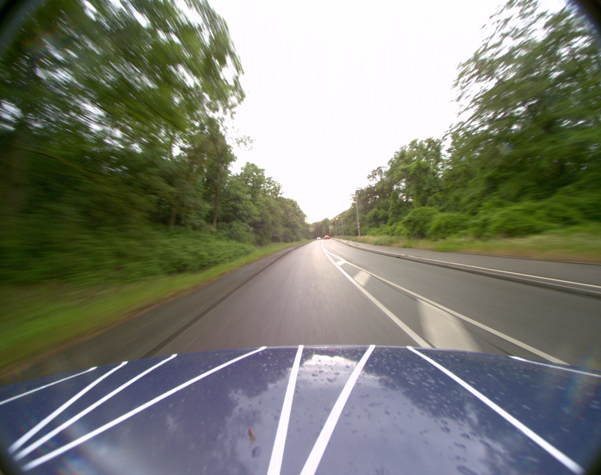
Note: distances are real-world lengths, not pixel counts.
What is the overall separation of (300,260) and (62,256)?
454 inches

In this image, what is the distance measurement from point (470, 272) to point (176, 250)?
12.6 m

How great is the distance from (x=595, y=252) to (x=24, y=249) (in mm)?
17319

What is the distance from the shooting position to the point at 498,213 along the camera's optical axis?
13316mm

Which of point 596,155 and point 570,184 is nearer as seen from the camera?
point 596,155

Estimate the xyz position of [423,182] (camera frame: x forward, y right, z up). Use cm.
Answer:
(2334, 1346, 632)

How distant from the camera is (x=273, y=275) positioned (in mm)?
9604

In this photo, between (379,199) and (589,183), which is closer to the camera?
(589,183)

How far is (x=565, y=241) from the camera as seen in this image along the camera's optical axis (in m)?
9.53

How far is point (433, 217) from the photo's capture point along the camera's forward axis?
18.4 meters

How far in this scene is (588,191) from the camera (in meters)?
12.2

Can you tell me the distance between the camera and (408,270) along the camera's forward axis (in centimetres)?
954

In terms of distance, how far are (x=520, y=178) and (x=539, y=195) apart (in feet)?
6.19

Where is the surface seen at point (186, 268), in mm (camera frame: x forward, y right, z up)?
(10027, -5455, -1349)

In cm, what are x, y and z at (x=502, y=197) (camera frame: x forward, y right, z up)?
(1562, 1484, 312)

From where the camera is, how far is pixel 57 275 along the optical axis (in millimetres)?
6301

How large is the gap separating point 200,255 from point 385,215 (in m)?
43.3

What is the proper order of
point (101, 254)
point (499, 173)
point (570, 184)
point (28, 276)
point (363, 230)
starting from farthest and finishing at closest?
point (363, 230) > point (499, 173) > point (570, 184) > point (101, 254) > point (28, 276)

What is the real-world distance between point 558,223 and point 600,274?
7.83 metres

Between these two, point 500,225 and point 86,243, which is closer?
point 86,243

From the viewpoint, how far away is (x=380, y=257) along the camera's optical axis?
15432 millimetres

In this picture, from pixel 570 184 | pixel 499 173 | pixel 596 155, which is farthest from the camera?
pixel 499 173

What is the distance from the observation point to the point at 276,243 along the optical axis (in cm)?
3845
